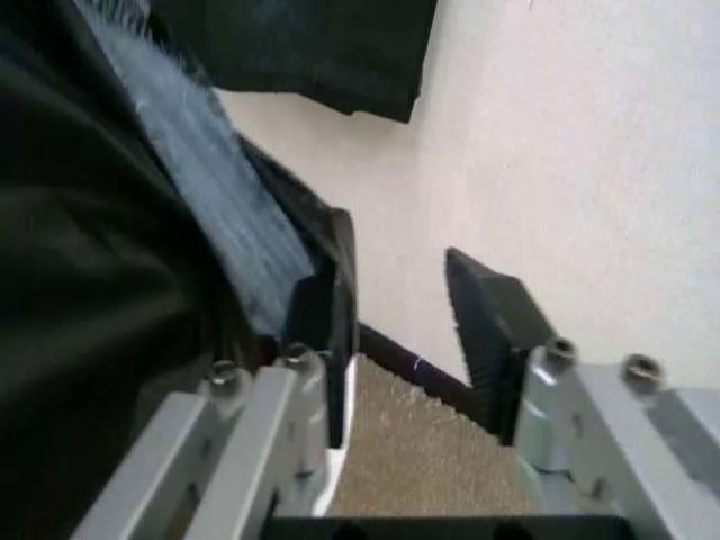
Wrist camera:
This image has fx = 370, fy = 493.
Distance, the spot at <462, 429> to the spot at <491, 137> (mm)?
366 mm.

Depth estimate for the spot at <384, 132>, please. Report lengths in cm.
38.8 cm.

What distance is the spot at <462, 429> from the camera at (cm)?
57.0 cm.

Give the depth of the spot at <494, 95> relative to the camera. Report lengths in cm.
31.7 cm.

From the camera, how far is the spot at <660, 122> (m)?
0.273 m.

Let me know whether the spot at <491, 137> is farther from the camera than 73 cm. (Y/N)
N.

